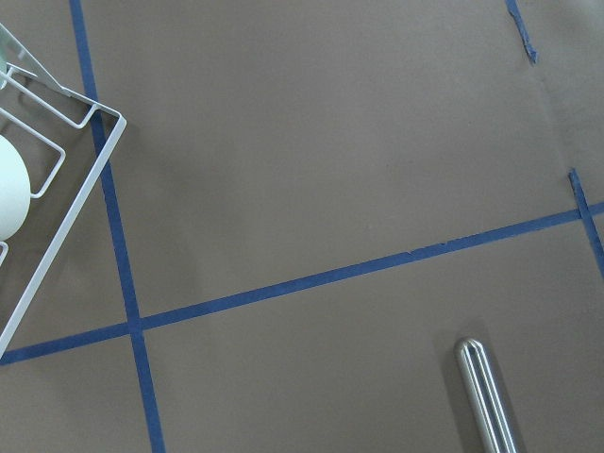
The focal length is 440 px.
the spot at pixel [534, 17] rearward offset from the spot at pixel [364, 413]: 3 inches
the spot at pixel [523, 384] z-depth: 14 inches
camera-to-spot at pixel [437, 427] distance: 14 inches
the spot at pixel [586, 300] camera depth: 15 inches
